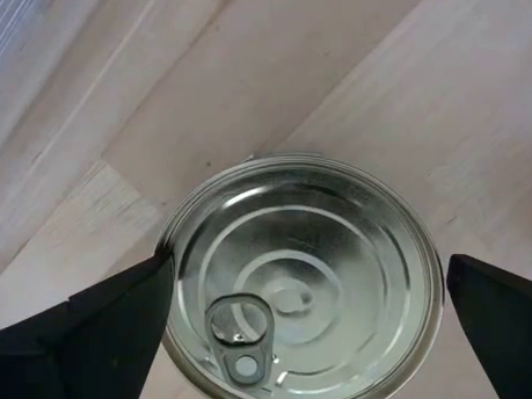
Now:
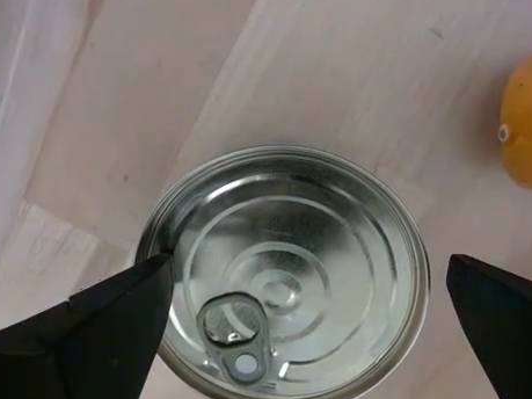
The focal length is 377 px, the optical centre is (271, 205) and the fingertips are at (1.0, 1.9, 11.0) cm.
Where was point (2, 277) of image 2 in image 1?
[54, 226]
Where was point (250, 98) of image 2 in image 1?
[355, 121]
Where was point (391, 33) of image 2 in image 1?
[507, 96]
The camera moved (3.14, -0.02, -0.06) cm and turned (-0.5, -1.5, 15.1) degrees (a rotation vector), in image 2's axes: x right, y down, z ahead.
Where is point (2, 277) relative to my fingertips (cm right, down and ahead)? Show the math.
In image 1: (54, 226)
Lens distortion: small
Without the rotation = (54, 226) rotated by (0.5, 1.5, -15.1) degrees = (79, 276)
Shift in x = 79 - 2 = 77 px
Pixels from centre = 79 - 271 = -192 px
Depth = (focal length × move right - pixels from centre × move ahead) / shift = (377 × 3.14 - (-192) × (-0.06)) / 77 = (1183.78 - 11.52) / 77 = 1172.26 / 77 = 15.2 cm
Right of the camera ≈ -11.0 cm
Down from the camera ≈ 2.9 cm
From the fingertips = (right, down, depth) - fingertips = (-11.0, 2.9, 15.2) - (1.0, 1.9, 11.0) = (-12.0, 1.0, 4.2) cm
If I closed now, would that point be between the fingertips? no
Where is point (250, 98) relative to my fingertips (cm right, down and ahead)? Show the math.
In image 1: (355, 121)
Lens distortion: small
Without the rotation = (355, 121) rotated by (0.5, 1.5, -15.1) degrees = (340, 97)
Shift in x = 340 - 250 = 90 px
Pixels from centre = 340 - 271 = 69 px
Depth = (focal length × move right - pixels from centre × move ahead) / shift = (377 × 3.14 - 69 × (-0.06)) / 90 = (1183.78 - (-4.14)) / 90 = 1187.92 / 90 = 13.2 cm
Right of the camera = (x - centre x) × depth / focal length = (250 - 271) × 13.2 / 377 = -0.7 cm
Down from the camera = (y - centre y) × depth / focal length = (98 - 205) × 13.2 / 377 = -3.7 cm
From the fingertips = (right, down, depth) - fingertips = (-0.7, -3.7, 13.2) - (1.0, 1.9, 11.0) = (-1.7, -5.6, 2.2) cm
If I closed now, would that point be between the fingertips? no
